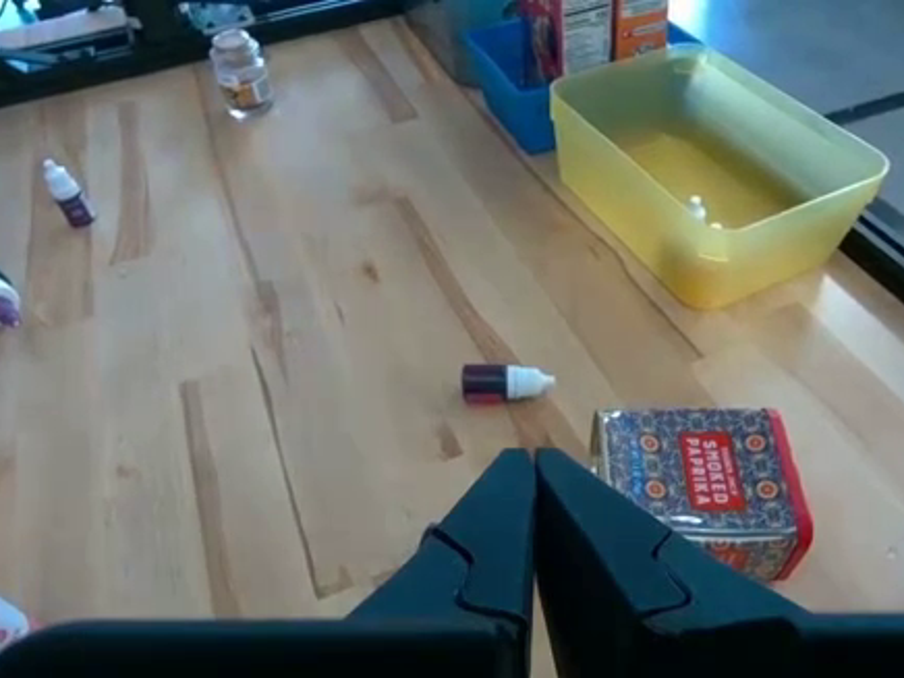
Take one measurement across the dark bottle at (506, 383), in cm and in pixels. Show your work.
True span ≈ 4.9 cm
Opposite edges: (461, 383), (554, 383)
Span in the image = 554 - 461 = 93 px
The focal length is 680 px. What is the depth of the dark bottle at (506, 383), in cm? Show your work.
Distance = focal length · true span / span in the image = 680 · 4.9 / 93 = 35.8 cm
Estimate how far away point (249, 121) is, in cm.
56.7
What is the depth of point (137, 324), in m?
0.418
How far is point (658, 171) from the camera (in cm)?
48.6
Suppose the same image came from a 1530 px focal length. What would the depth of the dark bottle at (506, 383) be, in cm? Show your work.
Distance = focal length · true span / span in the image = 1530 · 4.9 / 93 = 80.6 cm
